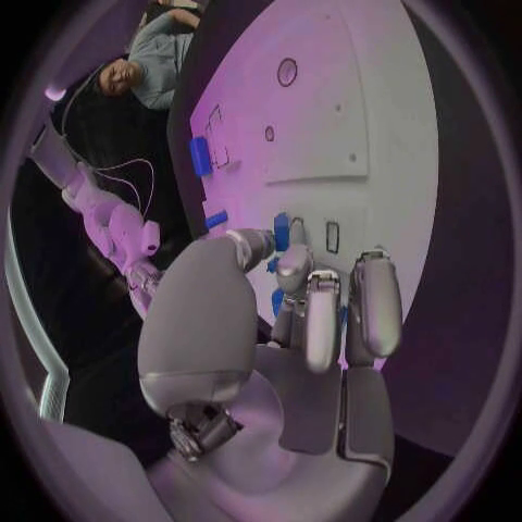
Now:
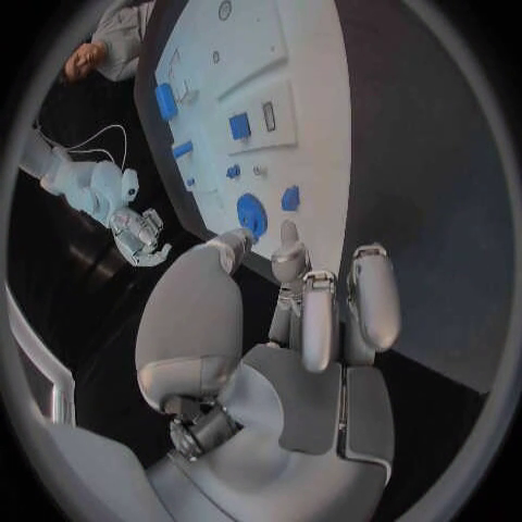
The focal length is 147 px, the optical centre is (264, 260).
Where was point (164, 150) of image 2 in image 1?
[195, 203]
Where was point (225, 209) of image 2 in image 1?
[257, 290]
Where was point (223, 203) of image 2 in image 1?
[255, 284]
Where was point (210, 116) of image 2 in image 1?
[253, 198]
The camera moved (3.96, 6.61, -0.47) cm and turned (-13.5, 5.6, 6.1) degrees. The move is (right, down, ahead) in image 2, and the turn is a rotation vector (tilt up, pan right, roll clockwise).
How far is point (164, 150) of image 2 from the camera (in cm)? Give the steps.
Same point in image 1: (195, 203)
Lens distortion: too large to triangulate
Estimated depth ≈ 34.4 cm
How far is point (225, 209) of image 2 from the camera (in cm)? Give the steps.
Same point in image 1: (257, 290)
Lens distortion: too large to triangulate
Estimated depth ≈ 29.1 cm
